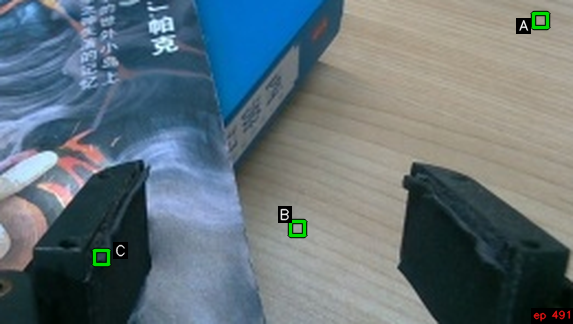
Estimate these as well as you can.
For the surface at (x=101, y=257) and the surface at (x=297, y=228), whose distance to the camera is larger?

The surface at (x=297, y=228), by depth.

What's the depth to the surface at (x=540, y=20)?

Depth: 8.4 in.

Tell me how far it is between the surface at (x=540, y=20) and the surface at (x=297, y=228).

My estimate is 5.6 in.

